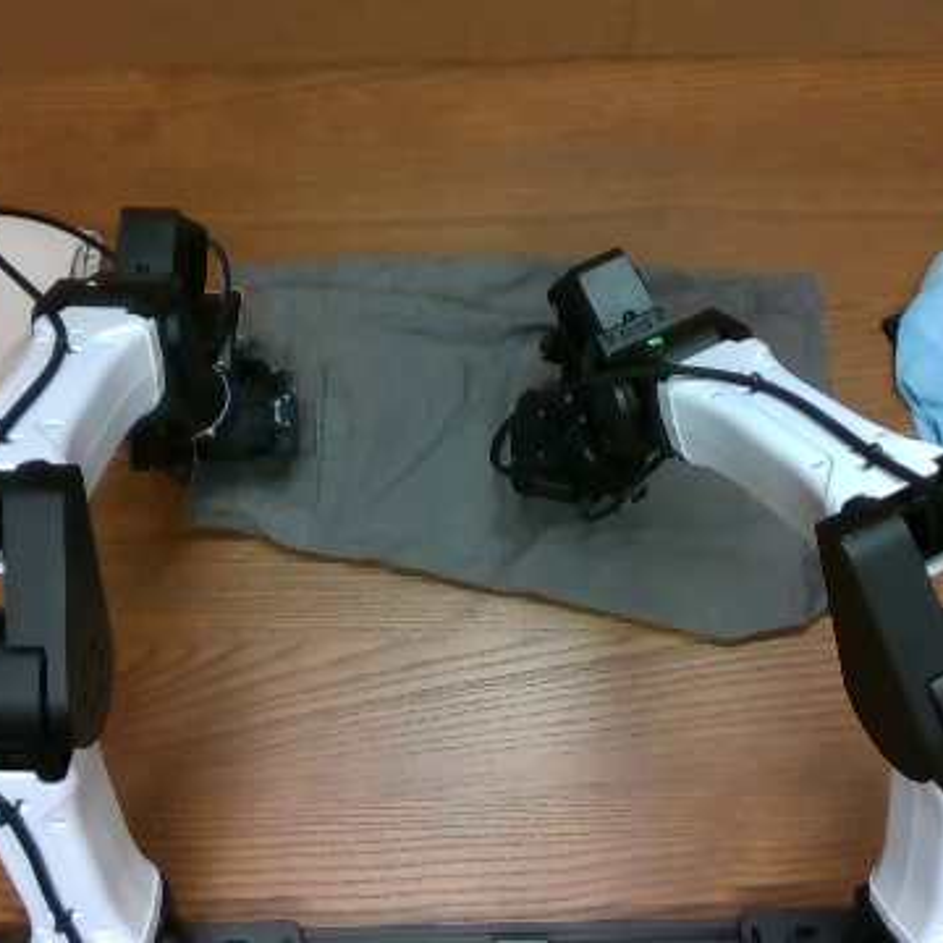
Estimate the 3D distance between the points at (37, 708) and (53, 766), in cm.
3.7
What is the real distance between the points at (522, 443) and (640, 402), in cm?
14.5
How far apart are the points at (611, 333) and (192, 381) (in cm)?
27.0
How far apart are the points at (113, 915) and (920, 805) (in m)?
0.416
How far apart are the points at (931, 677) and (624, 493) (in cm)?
37.5
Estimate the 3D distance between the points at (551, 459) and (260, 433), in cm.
20.5
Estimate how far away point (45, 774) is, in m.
0.519
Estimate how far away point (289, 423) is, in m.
0.863
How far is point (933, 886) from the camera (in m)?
0.613
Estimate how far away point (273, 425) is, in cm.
86.5
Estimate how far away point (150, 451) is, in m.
0.851
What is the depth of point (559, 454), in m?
0.833
